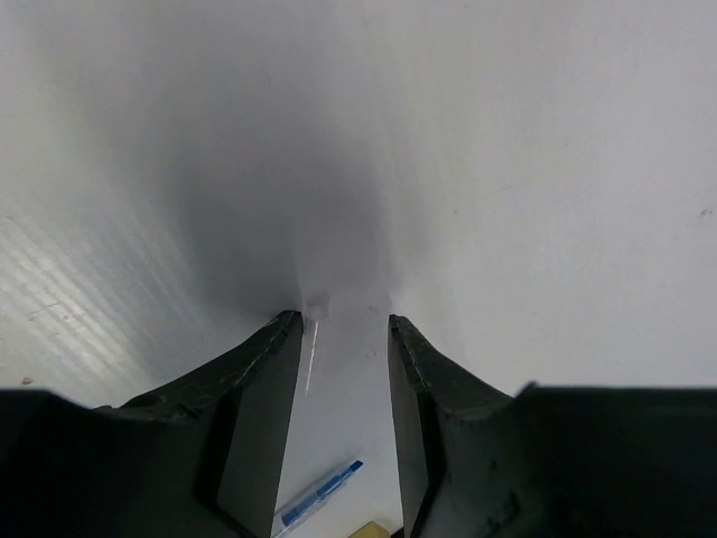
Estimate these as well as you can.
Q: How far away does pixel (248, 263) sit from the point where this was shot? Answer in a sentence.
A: The photo places pixel (248, 263) at a depth of 134mm.
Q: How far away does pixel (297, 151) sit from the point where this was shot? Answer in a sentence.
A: The photo places pixel (297, 151) at a depth of 123mm.
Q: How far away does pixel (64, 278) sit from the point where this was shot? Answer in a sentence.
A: The photo places pixel (64, 278) at a depth of 117mm.
